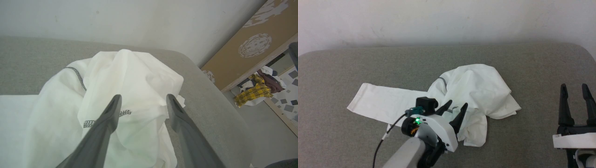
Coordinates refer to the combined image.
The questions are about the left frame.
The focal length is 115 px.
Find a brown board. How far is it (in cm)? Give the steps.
Position in the image: (256, 47)
Edge pixels: (241, 28), (269, 55)
Apparent size = √((269 - 241)² + (55 - 28)²) = 39 px
Actual size ≈ 24.6 cm
Depth = focal length × actual size / apparent size = 115 × 24.6 / 39 = 72.5 cm
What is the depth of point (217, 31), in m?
0.751
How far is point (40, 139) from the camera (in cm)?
13.6
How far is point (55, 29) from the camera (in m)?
0.367
